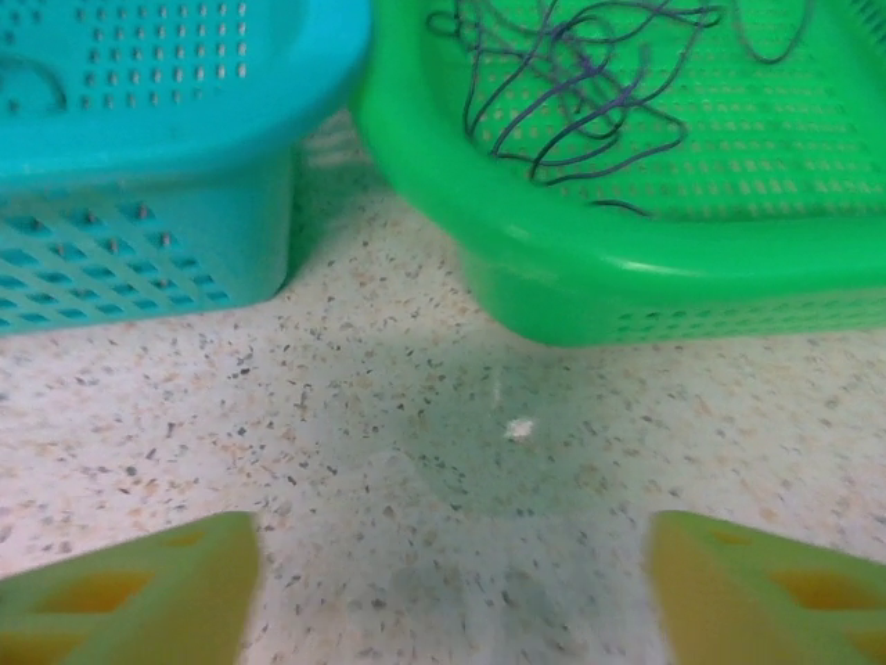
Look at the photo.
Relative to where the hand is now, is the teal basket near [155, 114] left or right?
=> The teal basket near [155, 114] is positioned to the gripper's left.
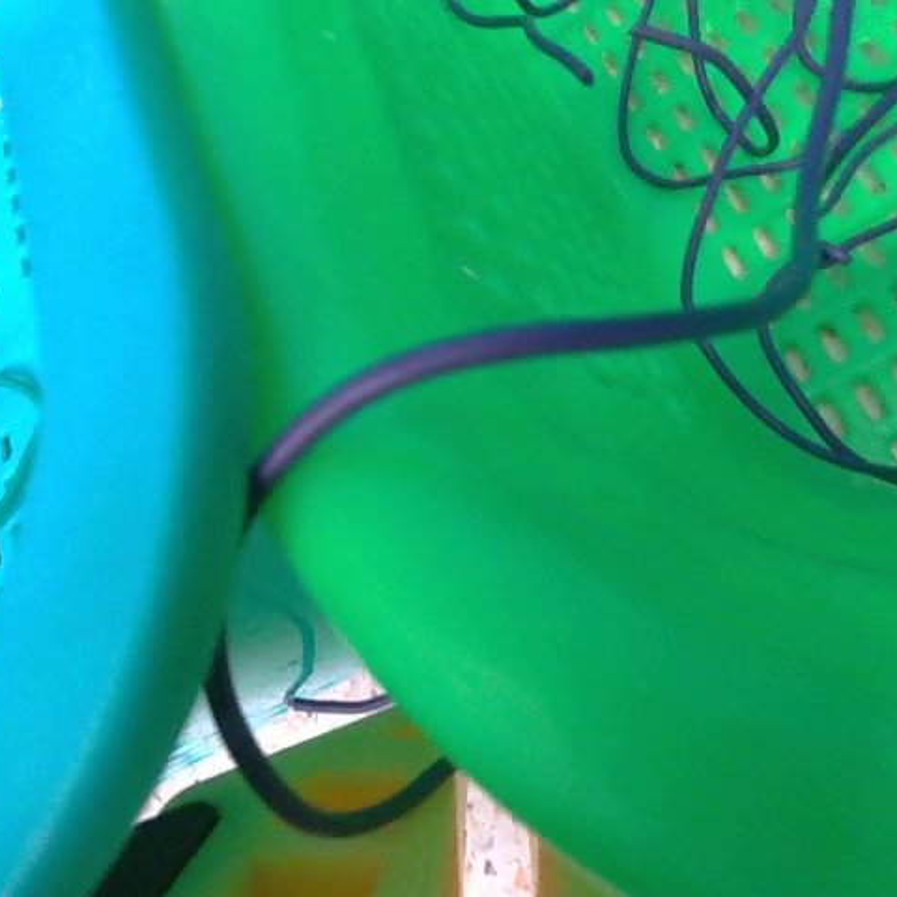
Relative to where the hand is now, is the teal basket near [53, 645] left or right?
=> The teal basket near [53, 645] is positioned to the gripper's left.
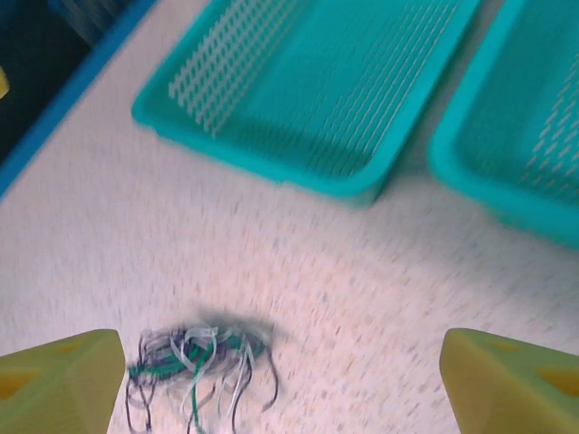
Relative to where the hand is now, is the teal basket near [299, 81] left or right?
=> The teal basket near [299, 81] is positioned to the gripper's right.
